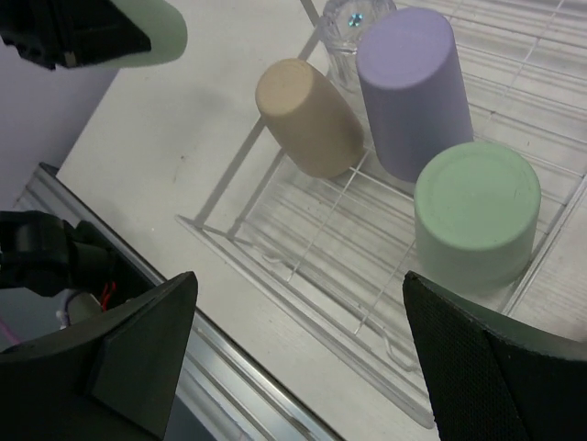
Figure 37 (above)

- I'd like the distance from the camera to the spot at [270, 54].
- Maybe 502 millimetres.
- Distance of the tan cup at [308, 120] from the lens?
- Maybe 286 millimetres.
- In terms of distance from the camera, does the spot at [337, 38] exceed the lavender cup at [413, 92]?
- yes
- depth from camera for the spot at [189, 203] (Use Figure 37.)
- I'd estimate 497 millimetres.
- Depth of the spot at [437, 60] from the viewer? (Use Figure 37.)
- Maybe 210 millimetres.
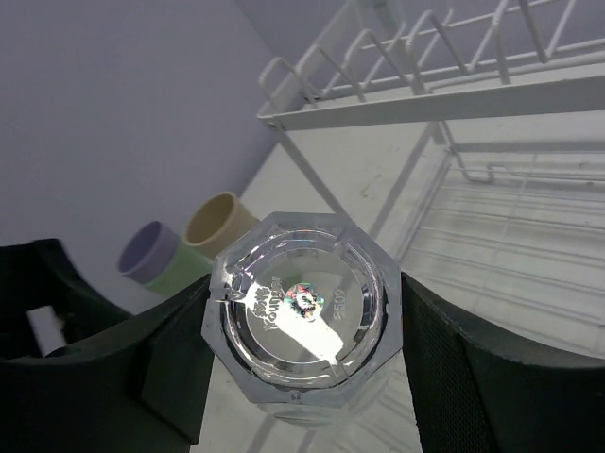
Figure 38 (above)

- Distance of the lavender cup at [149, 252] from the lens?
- Close to 519 millimetres.
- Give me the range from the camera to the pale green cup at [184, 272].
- I'd estimate 505 millimetres.
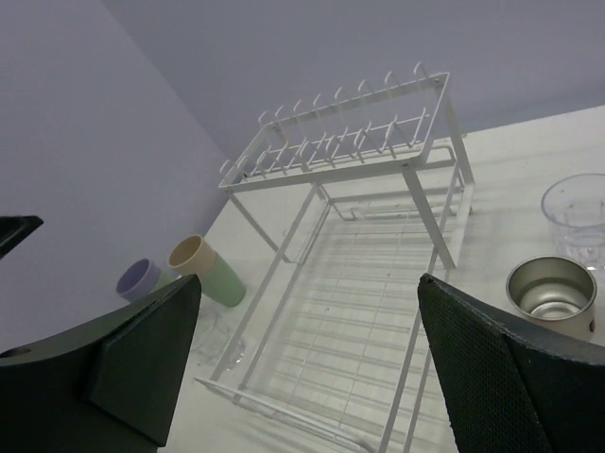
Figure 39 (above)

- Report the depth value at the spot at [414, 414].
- 436 millimetres from the camera.
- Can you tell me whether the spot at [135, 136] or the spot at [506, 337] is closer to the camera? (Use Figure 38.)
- It's the spot at [506, 337].
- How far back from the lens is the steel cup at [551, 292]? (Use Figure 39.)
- Its depth is about 418 millimetres.
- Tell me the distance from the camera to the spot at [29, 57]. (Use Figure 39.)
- 754 millimetres.
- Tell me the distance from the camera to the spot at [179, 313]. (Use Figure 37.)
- 125 millimetres, roughly.
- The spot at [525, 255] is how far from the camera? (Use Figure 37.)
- Approximately 210 millimetres.
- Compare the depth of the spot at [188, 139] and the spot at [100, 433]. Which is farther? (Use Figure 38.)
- The spot at [188, 139] is further.
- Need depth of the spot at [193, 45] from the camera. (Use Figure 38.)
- I'd estimate 691 millimetres.
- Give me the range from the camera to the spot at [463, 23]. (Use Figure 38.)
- It's 534 millimetres away.
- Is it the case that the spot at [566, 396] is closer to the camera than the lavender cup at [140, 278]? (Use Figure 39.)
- yes
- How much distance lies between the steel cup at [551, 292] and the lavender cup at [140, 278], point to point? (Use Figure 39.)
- They're about 700 millimetres apart.
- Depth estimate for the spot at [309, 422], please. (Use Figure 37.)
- 358 millimetres.
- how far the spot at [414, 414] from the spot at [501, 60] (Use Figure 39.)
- Best guess: 589 millimetres.
